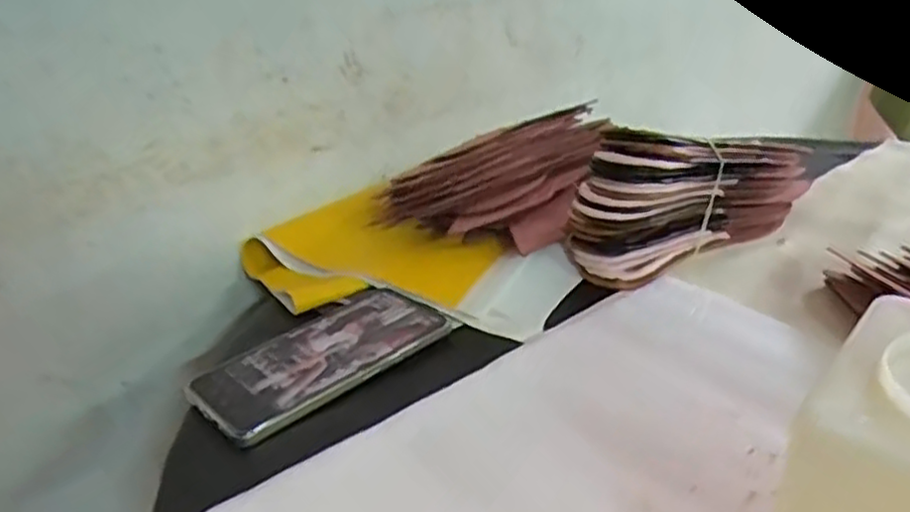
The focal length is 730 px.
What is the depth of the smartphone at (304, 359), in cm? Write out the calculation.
Edges: (208, 420), (420, 305)
Physical span parallel to the image plane ~ 16.0 cm
Span in the image = sqrt((420 - 208)**2 + (420 - 305)**2) = 241 px
Depth = focal length * physical span / span in the image = 730 * 16.0 / 241 = 48.5 cm
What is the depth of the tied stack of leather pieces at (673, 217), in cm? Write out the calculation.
Edges: (577, 188), (807, 188)
Physical span parallel to the image plane ~ 19.5 cm
Span in the image = 807 - 577 = 230 px
Depth = focal length * physical span / span in the image = 730 * 19.5 / 230 = 61.9 cm
